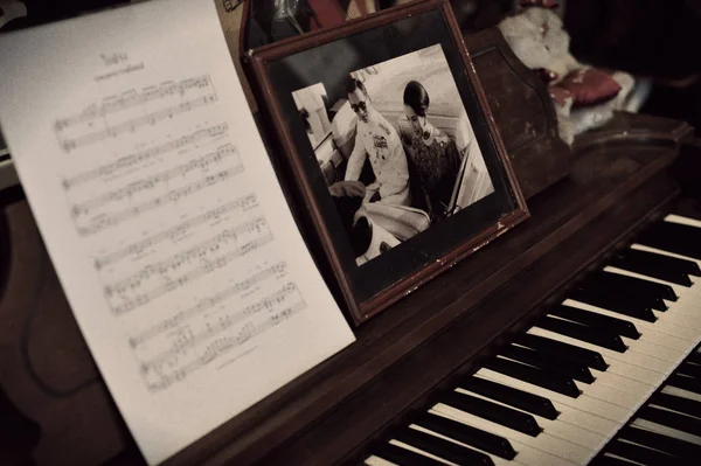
width of the black and white photograph near (395, 150) in scene (centimetres):
15.6
the black piano key near (511, 396) longest visible dimension (centimetres):
8.8
